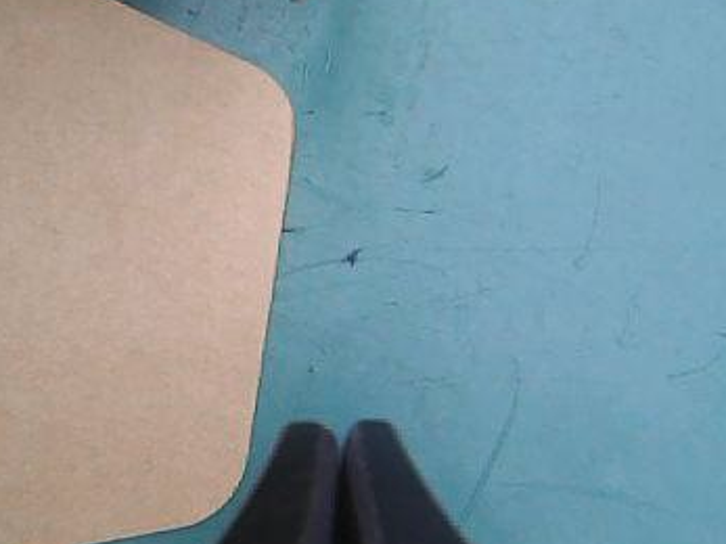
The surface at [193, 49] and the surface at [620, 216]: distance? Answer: roughly 5.0 inches
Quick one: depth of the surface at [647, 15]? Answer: roughly 11.7 inches
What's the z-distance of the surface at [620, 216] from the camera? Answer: roughly 11.3 inches
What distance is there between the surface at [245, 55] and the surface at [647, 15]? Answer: roughly 4.5 inches
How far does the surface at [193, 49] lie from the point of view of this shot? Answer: roughly 11.3 inches
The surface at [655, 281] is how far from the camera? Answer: roughly 11.3 inches
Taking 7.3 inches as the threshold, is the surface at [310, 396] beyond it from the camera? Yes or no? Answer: yes
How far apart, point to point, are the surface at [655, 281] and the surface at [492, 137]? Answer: roughly 2.3 inches
